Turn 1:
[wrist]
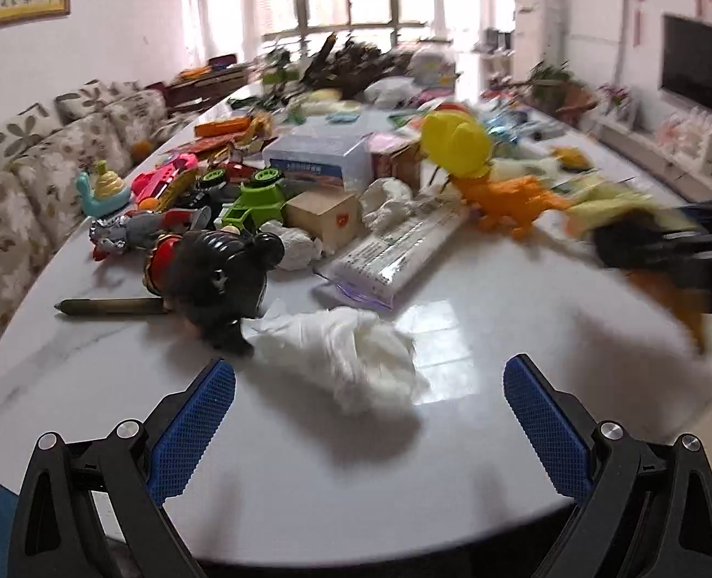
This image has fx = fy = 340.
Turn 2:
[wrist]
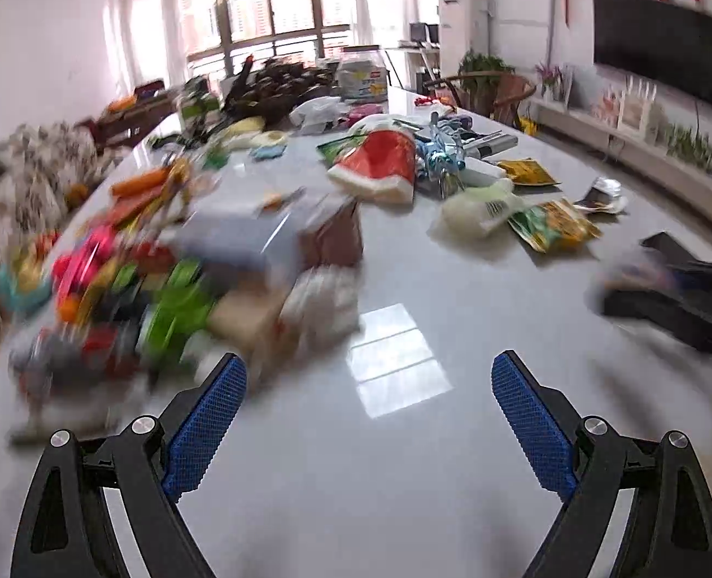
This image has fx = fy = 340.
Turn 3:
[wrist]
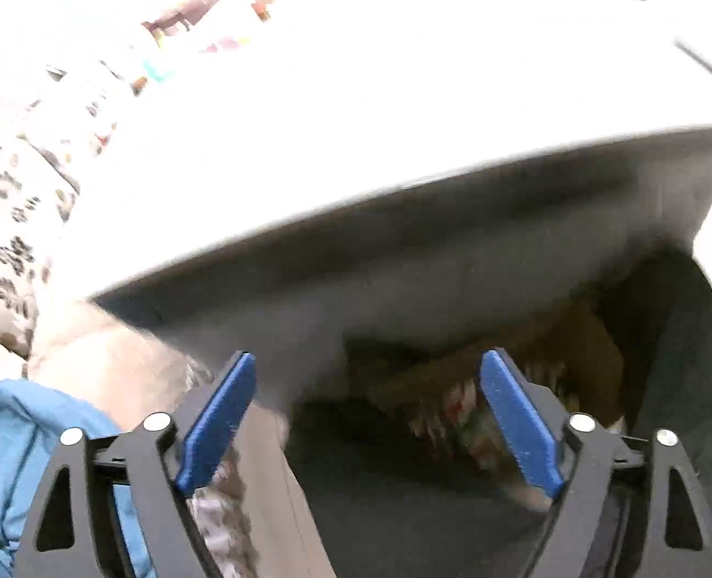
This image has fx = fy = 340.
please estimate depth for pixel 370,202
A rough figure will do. 157 mm
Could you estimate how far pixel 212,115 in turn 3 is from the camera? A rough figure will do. 245 mm
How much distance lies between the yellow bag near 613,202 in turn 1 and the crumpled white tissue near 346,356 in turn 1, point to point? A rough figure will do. 130 mm
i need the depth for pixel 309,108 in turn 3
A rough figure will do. 206 mm
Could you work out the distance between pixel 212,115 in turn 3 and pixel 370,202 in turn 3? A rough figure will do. 192 mm
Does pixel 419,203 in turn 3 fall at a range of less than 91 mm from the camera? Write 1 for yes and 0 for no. 0
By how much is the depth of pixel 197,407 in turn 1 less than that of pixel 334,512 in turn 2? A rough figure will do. 44 mm
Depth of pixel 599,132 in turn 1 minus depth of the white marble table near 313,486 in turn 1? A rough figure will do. 2142 mm
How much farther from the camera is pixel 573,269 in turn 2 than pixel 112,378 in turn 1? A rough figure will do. 71 mm
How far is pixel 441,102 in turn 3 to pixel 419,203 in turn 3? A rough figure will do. 75 mm
